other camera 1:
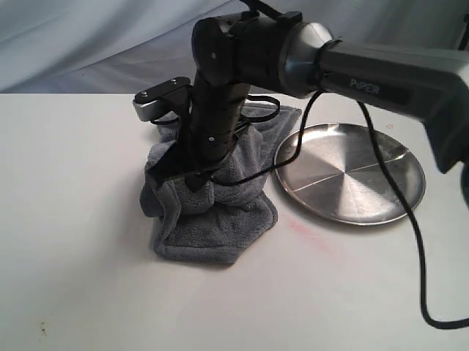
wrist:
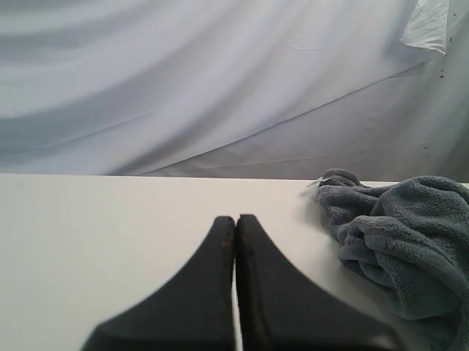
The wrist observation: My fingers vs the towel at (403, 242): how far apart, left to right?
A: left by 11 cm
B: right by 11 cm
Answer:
B: right by 11 cm
